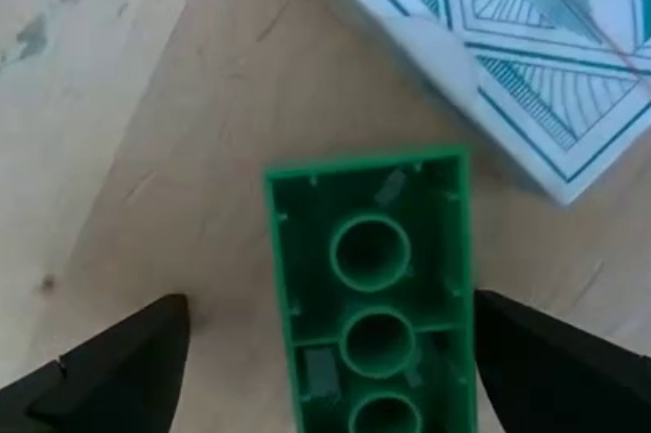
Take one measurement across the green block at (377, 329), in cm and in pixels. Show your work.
True size ≈ 3.1 cm
Opposite edges: (285, 338), (471, 320)
Size in pixels = sqrt((471 - 285)^2 + (338 - 320)^2) = 187 px
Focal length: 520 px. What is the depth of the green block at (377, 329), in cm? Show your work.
Distance from the camera = focal length * true size / size in pixels = 520 * 3.1 / 187 = 8.6 cm
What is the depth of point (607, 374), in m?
0.068
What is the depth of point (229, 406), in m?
0.114
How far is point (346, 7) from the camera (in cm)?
8.8
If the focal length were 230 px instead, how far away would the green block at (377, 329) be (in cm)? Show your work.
Distance from the camera = focal length * true size / size in pixels = 230 * 3.1 / 187 = 3.8 cm
